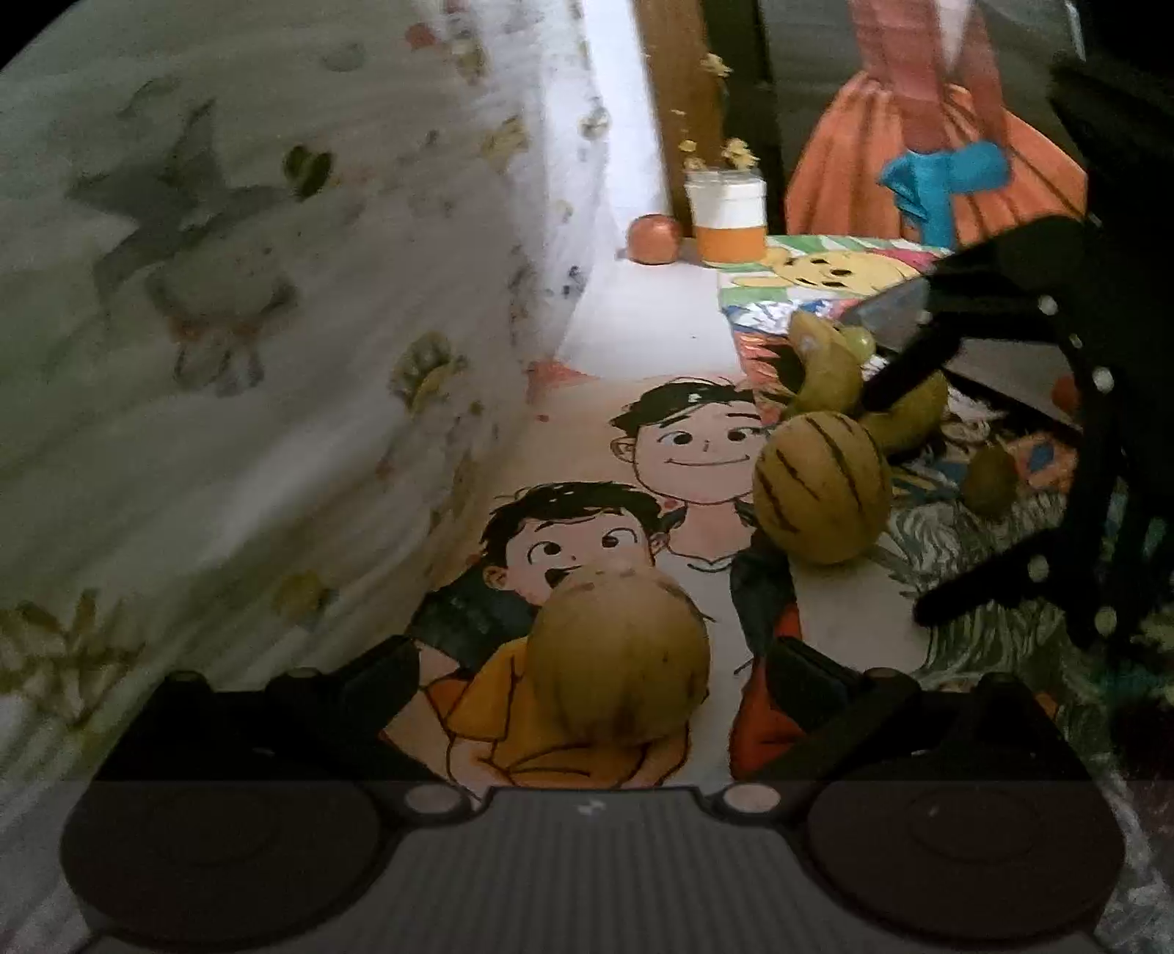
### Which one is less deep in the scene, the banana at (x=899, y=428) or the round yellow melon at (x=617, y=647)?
round yellow melon

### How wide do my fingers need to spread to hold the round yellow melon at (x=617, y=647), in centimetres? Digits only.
4.6

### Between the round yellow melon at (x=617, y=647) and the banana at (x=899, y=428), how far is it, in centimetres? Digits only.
17.0

